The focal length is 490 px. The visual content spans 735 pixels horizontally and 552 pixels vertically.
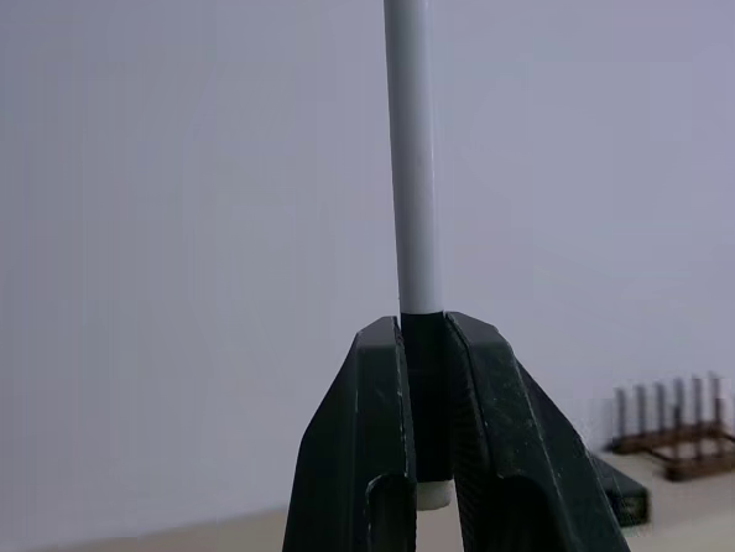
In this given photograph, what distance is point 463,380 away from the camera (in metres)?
0.075

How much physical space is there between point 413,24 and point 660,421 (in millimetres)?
866

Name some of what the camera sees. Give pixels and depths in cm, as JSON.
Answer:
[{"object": "white marker", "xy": [412, 145], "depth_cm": 9.1}, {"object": "wooden rack", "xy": [691, 435], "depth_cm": 72.8}]

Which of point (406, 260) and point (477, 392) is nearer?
point (477, 392)

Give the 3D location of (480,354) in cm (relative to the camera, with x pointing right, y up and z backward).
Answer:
(1.8, -1.3, -7.7)

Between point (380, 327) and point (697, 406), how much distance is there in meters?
0.910

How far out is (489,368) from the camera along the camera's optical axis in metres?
0.074

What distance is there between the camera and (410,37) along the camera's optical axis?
0.289 feet

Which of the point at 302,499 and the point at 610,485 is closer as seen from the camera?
the point at 302,499

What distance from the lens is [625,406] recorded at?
75.1cm

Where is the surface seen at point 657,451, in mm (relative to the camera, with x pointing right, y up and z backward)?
(408, -247, -670)

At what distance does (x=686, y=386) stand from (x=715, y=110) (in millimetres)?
452

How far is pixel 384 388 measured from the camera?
69 millimetres

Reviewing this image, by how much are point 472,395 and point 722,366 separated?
948 millimetres

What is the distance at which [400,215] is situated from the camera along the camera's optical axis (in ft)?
0.309

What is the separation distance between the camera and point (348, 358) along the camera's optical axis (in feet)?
0.255

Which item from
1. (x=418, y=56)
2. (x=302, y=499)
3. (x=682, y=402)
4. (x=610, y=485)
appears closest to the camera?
(x=302, y=499)

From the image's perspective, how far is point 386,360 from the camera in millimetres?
74
